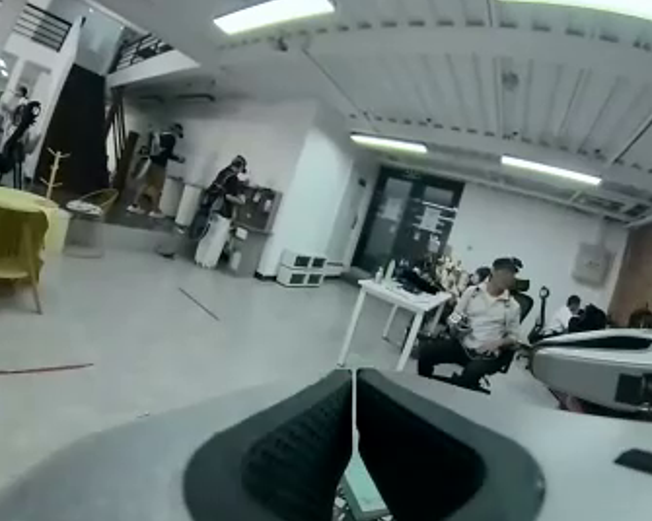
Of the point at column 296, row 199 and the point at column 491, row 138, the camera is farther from the point at column 296, row 199.
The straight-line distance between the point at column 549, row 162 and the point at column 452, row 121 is one hundred forty-one centimetres.
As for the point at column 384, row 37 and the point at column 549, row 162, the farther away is the point at column 549, row 162.
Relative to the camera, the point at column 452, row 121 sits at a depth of three hundred forty-two centimetres.
